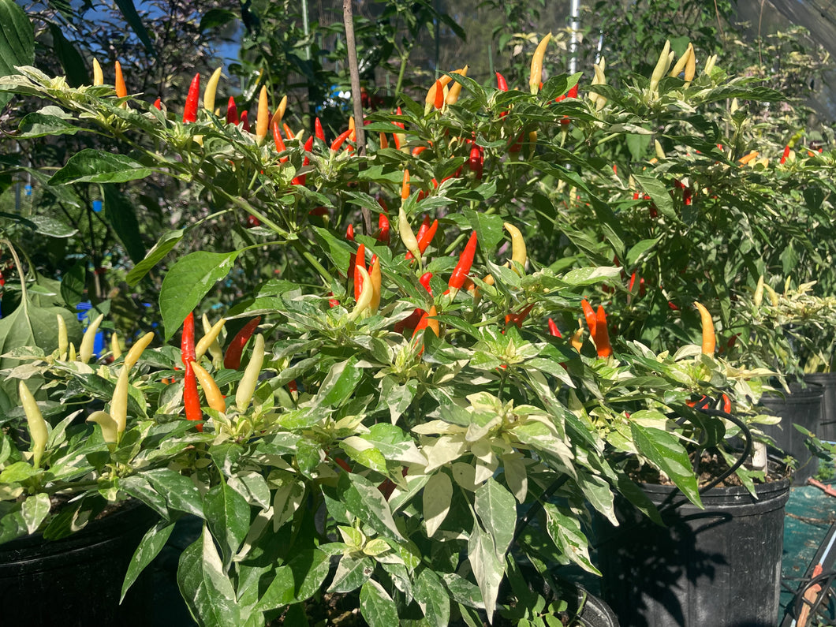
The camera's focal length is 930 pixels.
Figure out the length of the green leaf at (99,169). Round it.
0.08 m
Along its longest axis, how long is the yellow chili pepper at (33,423)? Round it.
0.06 m
Length of the straight line joining the green leaf at (99,169) and the yellow chili pepper at (33,423)? Round it.
0.22 m
Distance of the black plastic nursery pot at (801,416) from the lens? Round it.
2.10 m
